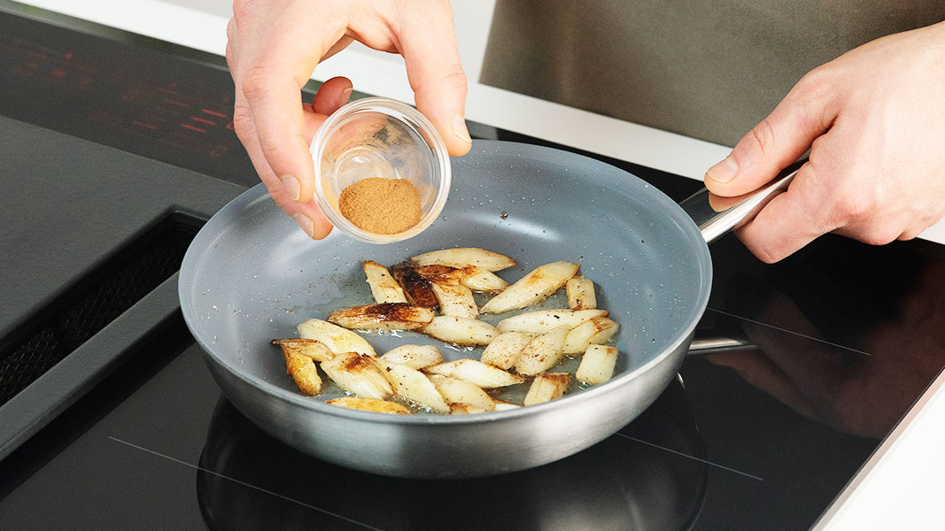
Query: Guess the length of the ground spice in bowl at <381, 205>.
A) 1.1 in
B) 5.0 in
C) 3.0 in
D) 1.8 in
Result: D) 1.8 in
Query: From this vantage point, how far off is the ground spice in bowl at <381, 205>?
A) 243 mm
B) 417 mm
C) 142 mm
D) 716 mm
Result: D) 716 mm
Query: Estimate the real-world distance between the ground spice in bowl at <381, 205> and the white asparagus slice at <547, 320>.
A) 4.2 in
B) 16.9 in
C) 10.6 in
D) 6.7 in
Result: A) 4.2 in
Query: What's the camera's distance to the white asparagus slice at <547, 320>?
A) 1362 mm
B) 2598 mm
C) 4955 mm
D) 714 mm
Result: D) 714 mm
